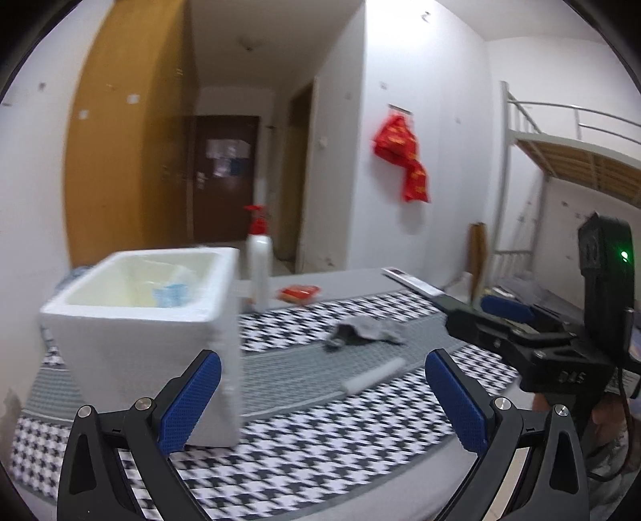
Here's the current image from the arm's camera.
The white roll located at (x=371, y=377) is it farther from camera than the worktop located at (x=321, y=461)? Yes.
